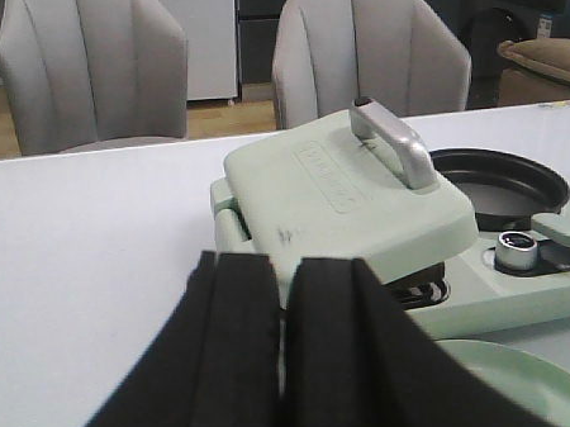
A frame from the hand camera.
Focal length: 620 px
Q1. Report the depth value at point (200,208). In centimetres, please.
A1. The estimated depth of point (200,208) from the camera is 75.9 cm.

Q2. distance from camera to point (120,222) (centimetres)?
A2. The camera sees point (120,222) at a depth of 72.8 cm.

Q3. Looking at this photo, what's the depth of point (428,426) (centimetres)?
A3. The distance from the camera to point (428,426) is 6.8 cm.

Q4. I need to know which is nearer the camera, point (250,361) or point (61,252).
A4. Between point (250,361) and point (61,252), the one more in the foreground is point (250,361).

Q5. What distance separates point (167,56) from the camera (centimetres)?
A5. Point (167,56) appears at a camera distance of 168.8 cm.

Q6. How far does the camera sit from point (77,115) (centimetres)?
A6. Measured from the camera, point (77,115) is 171.4 cm away.

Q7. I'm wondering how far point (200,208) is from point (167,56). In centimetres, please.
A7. Point (200,208) lies at a distance from point (167,56) of about 104.6 cm.

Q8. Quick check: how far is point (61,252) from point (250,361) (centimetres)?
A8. Going straight from point (61,252) to point (250,361) covers 63.0 cm.

